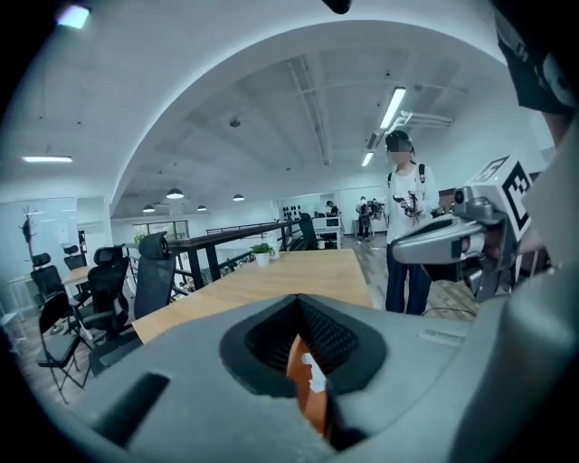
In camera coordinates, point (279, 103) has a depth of 7.5 feet.
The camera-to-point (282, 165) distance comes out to 17.5 feet.
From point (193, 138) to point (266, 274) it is 13.6 feet.
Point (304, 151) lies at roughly 15.0 feet from the camera.
